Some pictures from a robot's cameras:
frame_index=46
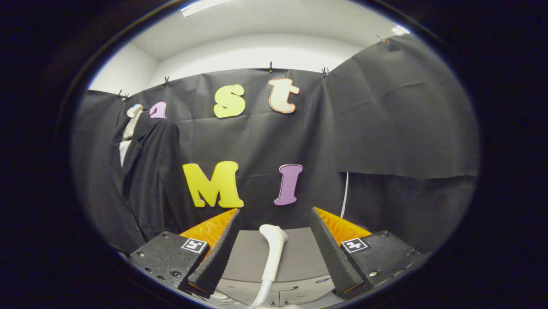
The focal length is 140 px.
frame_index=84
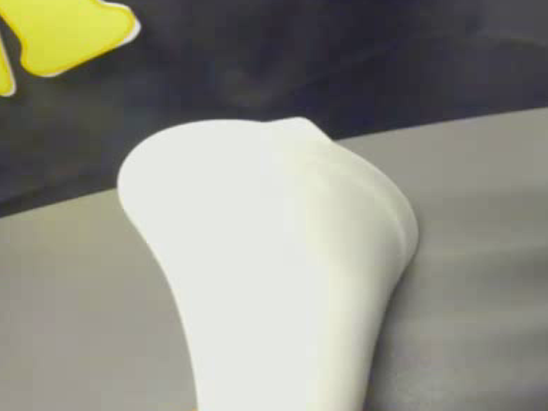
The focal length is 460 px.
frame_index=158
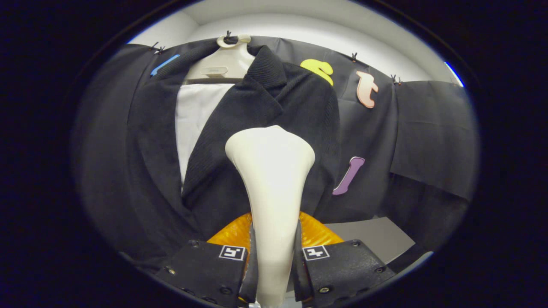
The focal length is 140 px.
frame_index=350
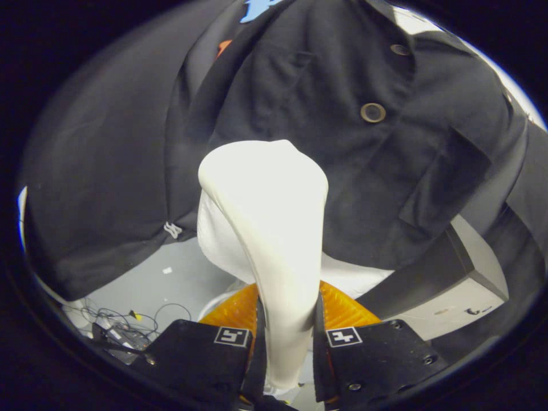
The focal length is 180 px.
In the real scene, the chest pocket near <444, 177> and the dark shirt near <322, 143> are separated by 151 mm, point to point.
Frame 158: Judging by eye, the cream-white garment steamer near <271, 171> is 111 mm from the camera.
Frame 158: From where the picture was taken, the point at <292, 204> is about 107 mm away.
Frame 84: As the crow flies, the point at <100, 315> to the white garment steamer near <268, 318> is 118 mm.
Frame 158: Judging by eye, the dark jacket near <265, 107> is 157 mm from the camera.
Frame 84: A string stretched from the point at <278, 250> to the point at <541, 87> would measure 609 mm.
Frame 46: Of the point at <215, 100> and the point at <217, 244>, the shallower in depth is the point at <217, 244>.
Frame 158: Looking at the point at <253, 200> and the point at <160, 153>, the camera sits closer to the point at <253, 200>.
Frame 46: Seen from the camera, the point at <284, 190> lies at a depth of 807 mm.
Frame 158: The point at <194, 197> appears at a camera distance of 151 mm.
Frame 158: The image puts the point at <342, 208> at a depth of 816 mm.
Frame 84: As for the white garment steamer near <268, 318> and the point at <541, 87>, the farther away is the point at <541, 87>.
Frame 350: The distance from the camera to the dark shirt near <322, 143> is 168 mm.
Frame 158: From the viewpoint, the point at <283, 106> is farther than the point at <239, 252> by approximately 112 mm.
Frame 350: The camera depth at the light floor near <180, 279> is 960 mm.
